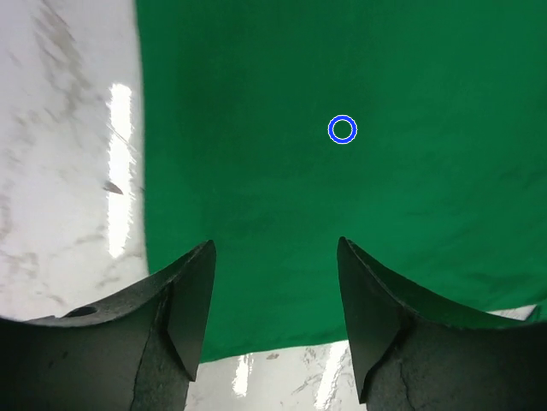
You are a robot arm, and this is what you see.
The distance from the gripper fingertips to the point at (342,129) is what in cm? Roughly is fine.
11 cm
